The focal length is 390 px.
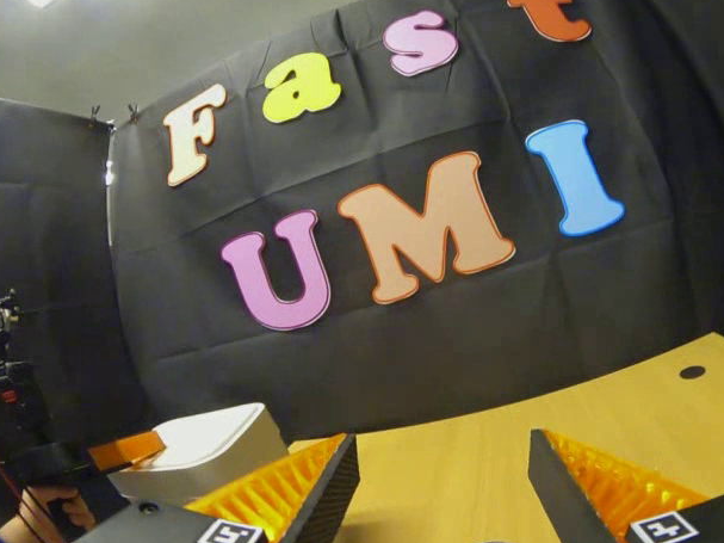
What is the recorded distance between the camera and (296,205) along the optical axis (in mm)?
1014

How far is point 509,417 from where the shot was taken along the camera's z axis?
0.791 meters

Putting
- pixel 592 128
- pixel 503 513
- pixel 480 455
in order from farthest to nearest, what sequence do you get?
pixel 592 128
pixel 480 455
pixel 503 513

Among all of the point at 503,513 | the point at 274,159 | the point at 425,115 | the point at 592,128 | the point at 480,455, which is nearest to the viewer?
the point at 503,513

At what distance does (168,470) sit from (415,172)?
33.00 inches

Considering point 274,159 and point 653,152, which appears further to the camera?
point 274,159

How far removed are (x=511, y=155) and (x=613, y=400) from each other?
66.0 centimetres

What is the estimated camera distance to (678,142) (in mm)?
680

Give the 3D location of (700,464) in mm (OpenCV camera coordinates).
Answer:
(454, 301, 319)

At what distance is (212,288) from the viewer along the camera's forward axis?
3.646ft

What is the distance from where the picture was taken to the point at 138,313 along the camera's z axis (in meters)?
1.216

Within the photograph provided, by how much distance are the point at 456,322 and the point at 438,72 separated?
0.723m

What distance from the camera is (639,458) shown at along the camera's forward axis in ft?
1.379

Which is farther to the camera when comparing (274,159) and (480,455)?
(274,159)

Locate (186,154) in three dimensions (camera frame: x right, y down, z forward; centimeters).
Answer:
(-58.5, -43.3, 113.8)

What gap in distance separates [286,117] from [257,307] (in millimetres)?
605

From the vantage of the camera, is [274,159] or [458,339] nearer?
[458,339]

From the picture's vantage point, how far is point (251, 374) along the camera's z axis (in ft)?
3.585

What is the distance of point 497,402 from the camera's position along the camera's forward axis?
0.871 metres

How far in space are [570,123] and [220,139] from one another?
0.981m

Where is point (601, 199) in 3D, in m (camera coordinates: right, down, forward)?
(0.536, -0.199, 0.761)

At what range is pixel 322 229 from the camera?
99.2 cm

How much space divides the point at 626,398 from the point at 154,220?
56.79 inches
